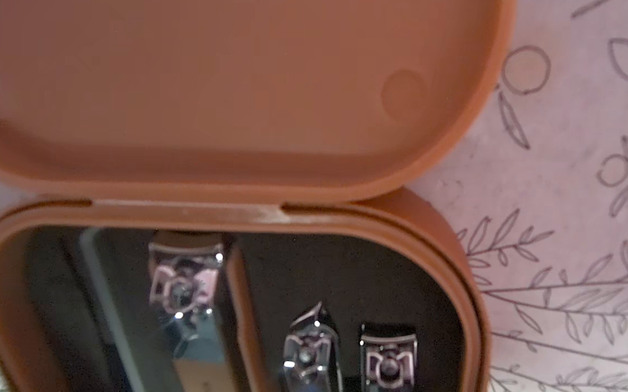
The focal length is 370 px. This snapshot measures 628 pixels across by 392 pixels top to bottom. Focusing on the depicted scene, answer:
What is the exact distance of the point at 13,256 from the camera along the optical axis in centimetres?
9.1

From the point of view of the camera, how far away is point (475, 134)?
7.1 centimetres

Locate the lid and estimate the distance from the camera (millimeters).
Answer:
[183, 28], 73 millimeters

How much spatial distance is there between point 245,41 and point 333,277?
1.79 inches

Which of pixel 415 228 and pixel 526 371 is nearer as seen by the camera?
pixel 415 228

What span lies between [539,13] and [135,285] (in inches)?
3.83

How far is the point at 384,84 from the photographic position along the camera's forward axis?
0.211 ft

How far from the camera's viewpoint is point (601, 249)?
2.79 inches

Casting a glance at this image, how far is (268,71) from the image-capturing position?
0.230 ft

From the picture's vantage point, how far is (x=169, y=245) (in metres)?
0.081

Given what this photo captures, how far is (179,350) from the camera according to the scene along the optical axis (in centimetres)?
8.4

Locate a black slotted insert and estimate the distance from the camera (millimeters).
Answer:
[367,276], 79 millimeters

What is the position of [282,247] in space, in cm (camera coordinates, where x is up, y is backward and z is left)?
(-1.0, -8.1, 0.6)

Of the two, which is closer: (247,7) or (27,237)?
(247,7)

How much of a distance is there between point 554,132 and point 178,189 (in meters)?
0.071

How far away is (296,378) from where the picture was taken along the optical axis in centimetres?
8.8

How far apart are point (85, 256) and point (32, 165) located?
0.064 feet

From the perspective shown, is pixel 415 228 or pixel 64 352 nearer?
pixel 415 228

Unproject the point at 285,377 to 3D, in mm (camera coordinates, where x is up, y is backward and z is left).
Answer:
(-41, -91, 6)
